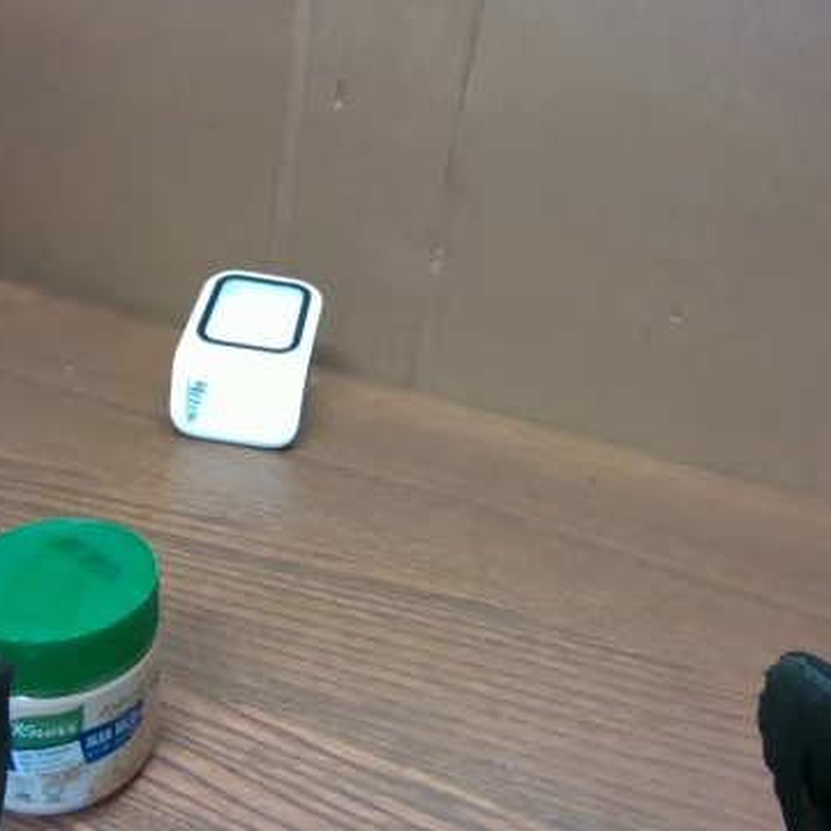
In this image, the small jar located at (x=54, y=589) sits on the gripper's left.
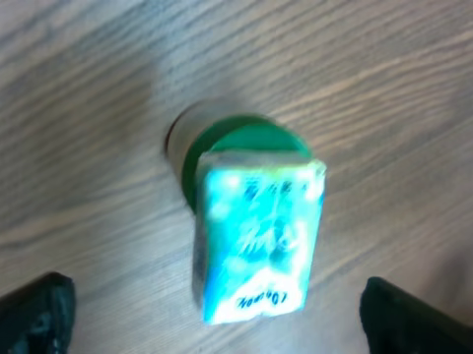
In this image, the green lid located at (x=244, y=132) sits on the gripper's right.
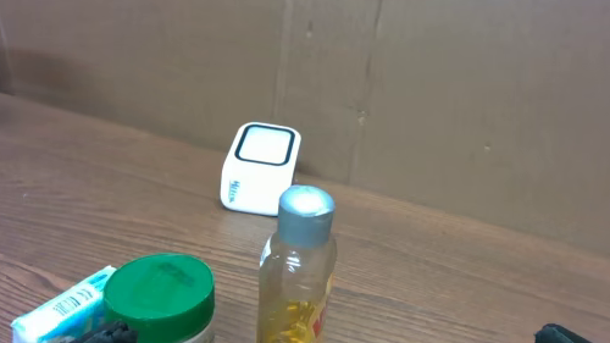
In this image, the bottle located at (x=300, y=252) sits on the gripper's left.
